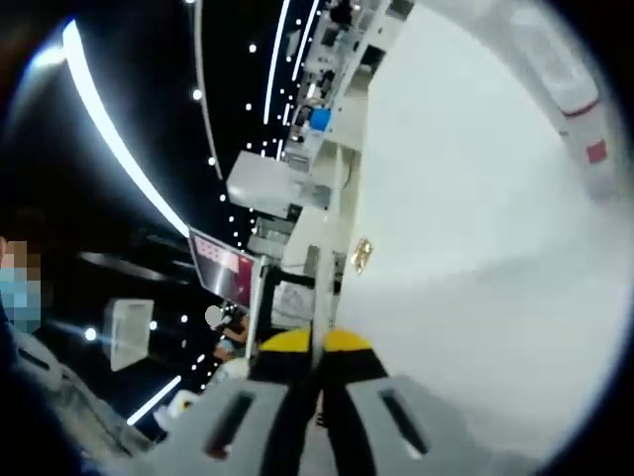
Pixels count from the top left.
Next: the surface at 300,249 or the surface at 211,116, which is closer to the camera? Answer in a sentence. The surface at 300,249 is the nearer one.
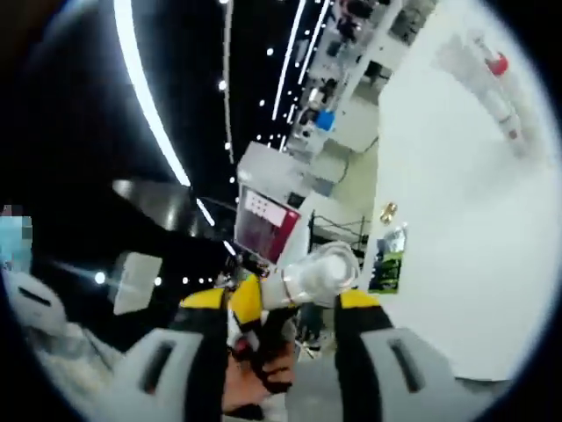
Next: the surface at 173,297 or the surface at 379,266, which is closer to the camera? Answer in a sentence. The surface at 379,266 is the nearer one.
